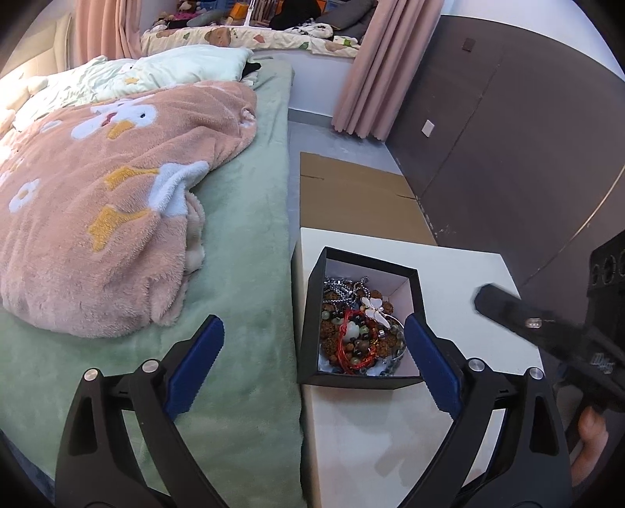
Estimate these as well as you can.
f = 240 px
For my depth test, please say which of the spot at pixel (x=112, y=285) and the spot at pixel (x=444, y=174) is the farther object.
spot at pixel (x=444, y=174)

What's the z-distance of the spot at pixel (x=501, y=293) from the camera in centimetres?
10.3

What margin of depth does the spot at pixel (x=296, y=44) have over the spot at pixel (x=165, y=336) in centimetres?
92.7

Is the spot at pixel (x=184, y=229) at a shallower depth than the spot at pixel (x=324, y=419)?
no

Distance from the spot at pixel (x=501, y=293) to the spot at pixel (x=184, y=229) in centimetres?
27.3

